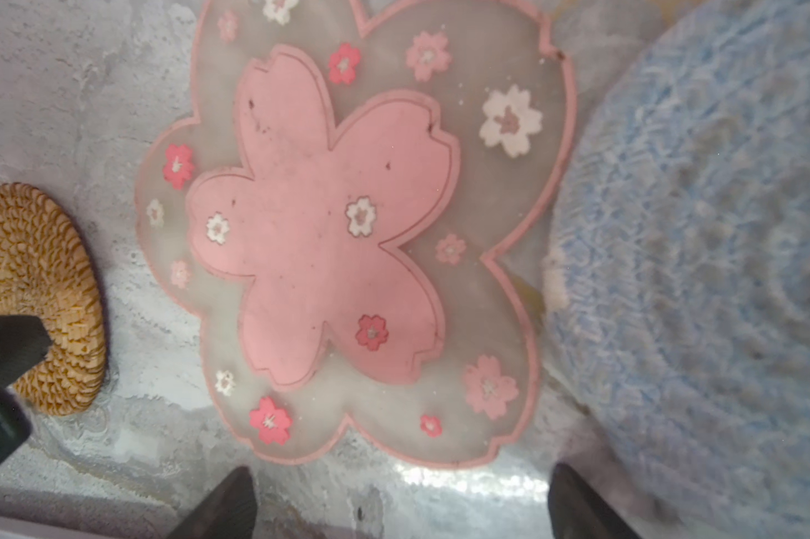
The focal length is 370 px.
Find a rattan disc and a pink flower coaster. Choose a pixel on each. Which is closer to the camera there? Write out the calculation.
Rattan disc: at (34, 276), depth ≈ 17.8 cm
Pink flower coaster: at (348, 183), depth ≈ 11.0 cm
Compare the depths: 11.0 < 17.8
Answer: pink flower coaster
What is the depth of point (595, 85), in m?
0.08
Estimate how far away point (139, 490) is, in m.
0.18
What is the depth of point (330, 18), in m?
0.10
